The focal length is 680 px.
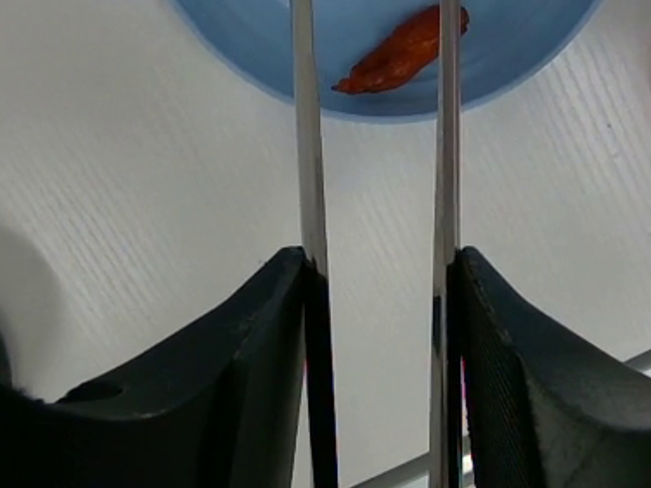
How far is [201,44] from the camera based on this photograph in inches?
10.35

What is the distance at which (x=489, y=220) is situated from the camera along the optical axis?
0.315 metres

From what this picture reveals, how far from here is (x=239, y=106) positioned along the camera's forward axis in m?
0.298

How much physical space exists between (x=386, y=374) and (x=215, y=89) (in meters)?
0.161

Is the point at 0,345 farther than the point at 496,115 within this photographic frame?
Yes

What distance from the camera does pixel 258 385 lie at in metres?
0.095

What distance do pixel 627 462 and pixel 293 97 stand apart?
240 mm

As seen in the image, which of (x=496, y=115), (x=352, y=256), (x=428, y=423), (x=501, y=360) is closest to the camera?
(x=501, y=360)

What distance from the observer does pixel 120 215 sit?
315 millimetres

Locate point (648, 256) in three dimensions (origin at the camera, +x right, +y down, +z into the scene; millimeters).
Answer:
(158, 7, 321)

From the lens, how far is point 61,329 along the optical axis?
333mm

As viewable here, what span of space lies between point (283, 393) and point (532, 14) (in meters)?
0.221

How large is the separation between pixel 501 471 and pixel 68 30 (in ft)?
0.875

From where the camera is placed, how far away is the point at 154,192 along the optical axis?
0.311m

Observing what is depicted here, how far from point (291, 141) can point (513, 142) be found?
10.1 centimetres

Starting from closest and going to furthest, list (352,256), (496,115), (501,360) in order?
(501,360) → (496,115) → (352,256)

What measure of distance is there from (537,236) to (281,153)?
12.7cm

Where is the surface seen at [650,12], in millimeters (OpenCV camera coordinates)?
(145, -103, 283)

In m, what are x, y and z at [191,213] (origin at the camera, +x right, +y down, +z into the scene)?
(-0.061, -0.014, 0.314)

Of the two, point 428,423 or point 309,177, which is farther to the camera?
point 428,423

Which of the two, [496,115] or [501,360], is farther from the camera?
[496,115]

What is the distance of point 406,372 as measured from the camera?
0.341 m

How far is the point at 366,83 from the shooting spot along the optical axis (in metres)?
0.271
